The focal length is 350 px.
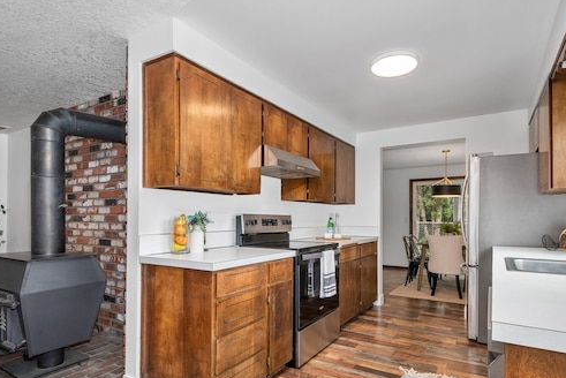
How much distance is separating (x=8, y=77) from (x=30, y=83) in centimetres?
16

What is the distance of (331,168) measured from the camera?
411cm

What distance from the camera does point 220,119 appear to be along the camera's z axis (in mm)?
2512

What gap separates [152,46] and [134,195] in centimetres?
97

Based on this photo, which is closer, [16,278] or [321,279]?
[16,278]

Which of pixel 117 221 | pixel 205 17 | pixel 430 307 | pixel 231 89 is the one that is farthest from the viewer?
pixel 430 307

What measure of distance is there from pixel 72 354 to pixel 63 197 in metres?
1.27

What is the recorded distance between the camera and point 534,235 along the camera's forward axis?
2834 millimetres

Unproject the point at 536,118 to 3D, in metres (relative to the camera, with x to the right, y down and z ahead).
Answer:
(2.20, -0.61, 2.90)

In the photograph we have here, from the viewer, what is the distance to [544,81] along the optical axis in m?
2.42

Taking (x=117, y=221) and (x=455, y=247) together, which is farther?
(x=455, y=247)

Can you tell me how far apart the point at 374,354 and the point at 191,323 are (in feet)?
5.47

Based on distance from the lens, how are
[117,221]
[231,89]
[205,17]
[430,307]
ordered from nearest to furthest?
[205,17], [231,89], [117,221], [430,307]

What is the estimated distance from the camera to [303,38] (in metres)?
2.39

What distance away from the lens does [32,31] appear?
233 centimetres

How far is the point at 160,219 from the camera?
7.91ft

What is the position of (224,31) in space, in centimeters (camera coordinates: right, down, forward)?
(-39, -105, 235)

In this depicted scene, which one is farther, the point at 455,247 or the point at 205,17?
the point at 455,247

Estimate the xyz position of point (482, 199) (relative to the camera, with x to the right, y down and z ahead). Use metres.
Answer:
(1.83, 0.10, 3.08)

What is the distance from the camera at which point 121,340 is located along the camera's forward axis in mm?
3172

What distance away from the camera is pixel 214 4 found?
6.71 ft

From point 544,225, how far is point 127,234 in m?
3.27

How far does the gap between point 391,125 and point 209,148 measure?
2.82 m
